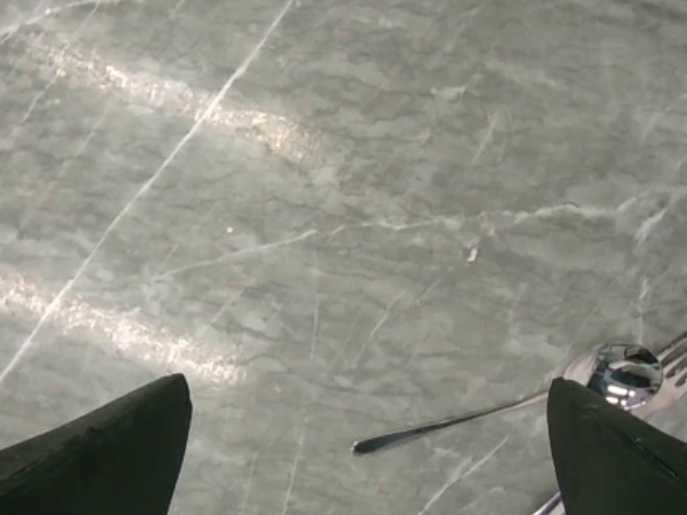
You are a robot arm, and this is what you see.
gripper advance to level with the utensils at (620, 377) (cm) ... 9.2
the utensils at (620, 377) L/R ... right
